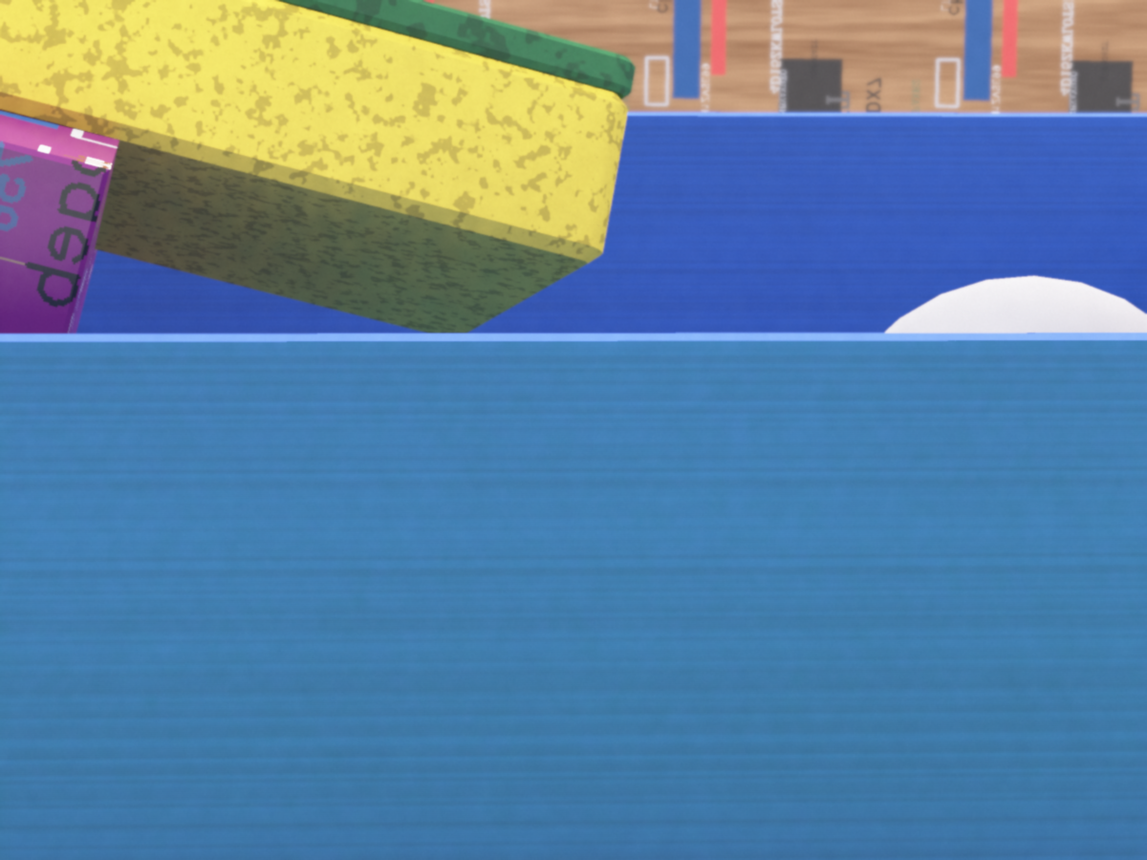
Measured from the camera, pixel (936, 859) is 0.598 m away.
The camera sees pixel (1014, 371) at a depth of 0.587 m.
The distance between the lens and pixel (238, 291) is 0.874 m.
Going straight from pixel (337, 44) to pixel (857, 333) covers 0.121 m.
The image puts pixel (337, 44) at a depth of 0.675 m.
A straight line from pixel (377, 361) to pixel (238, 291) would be 0.296 m long.
